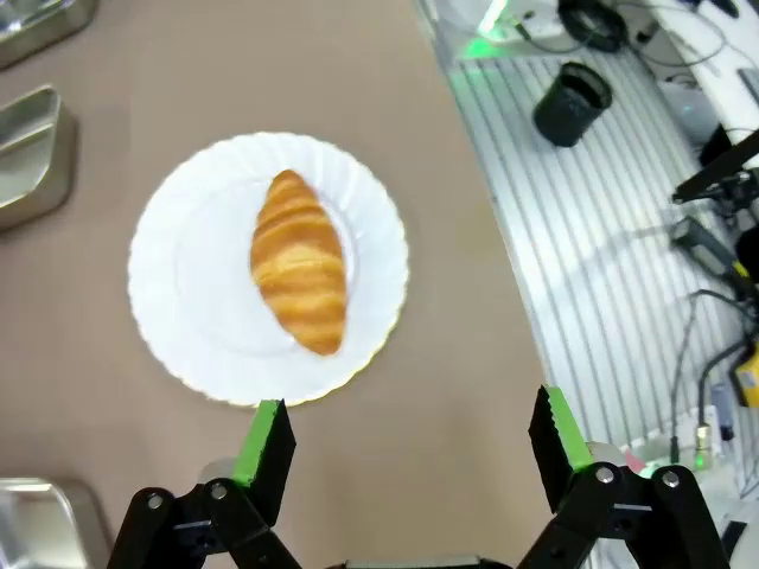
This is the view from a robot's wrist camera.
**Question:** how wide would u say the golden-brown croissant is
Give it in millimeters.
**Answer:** Close to 67 mm.

